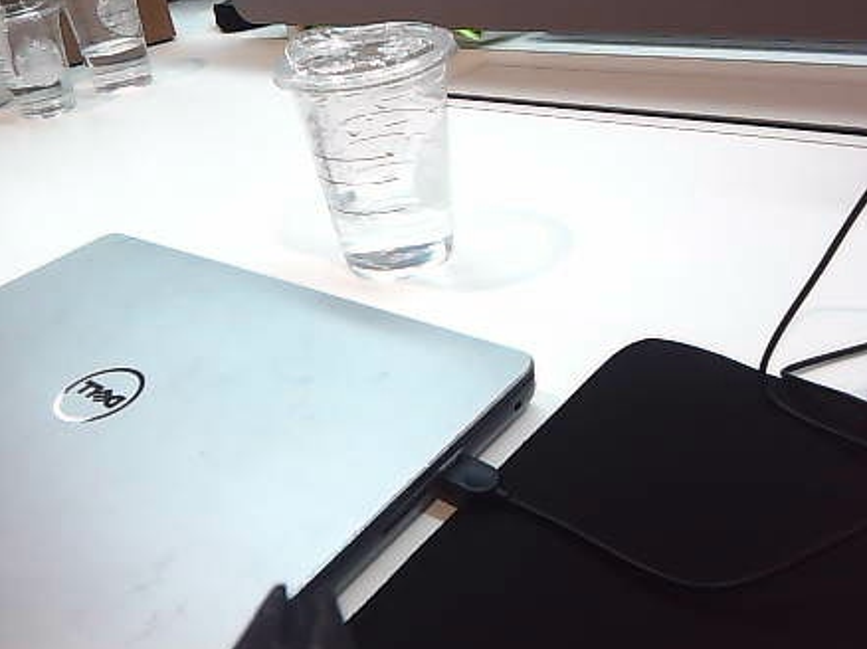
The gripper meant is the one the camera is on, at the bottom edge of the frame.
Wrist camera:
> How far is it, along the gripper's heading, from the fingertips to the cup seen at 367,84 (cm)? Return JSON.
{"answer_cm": 36}
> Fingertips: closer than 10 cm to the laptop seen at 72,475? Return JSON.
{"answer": false}
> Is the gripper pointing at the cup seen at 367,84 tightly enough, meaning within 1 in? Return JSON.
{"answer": false}
